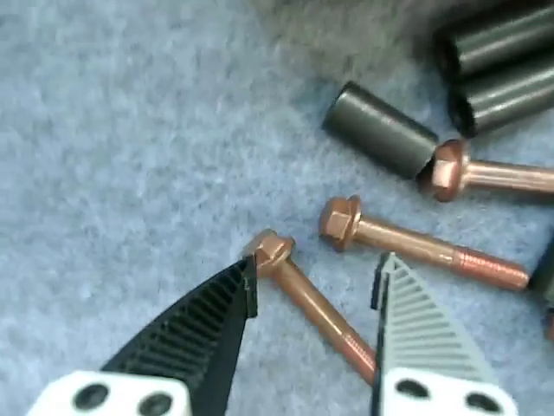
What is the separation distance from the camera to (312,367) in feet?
0.492

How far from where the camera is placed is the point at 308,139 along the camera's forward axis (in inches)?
5.34

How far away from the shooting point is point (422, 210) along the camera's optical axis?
13.8 centimetres

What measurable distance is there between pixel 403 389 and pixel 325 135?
0.085m

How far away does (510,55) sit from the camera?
0.116 metres

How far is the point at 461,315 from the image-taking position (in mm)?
144

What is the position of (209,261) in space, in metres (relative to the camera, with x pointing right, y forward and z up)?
(-0.025, 0.145, -0.020)

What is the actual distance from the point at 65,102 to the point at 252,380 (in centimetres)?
12.3

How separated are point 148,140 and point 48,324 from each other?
8.2 cm

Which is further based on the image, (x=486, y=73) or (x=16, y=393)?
(x=16, y=393)

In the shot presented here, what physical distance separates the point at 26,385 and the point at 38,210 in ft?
0.240

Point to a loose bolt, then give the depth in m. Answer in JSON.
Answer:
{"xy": [305, 297], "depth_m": 0.139}

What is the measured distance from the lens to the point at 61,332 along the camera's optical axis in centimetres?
15.2

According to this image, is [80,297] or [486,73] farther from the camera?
[80,297]

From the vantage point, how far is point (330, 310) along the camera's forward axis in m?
0.141

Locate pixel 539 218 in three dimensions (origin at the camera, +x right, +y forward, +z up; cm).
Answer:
(9.2, 13.6, -0.4)

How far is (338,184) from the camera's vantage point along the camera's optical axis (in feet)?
0.451

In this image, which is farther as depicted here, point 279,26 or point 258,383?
point 258,383
